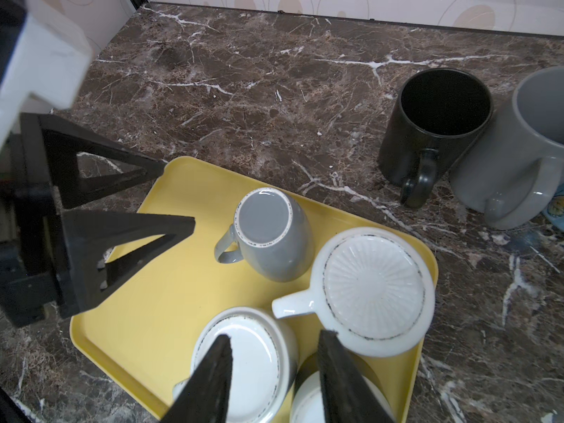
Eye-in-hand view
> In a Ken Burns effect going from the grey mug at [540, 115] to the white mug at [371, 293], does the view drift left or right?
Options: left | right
left
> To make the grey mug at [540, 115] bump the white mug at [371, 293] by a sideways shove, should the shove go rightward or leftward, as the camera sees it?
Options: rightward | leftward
leftward
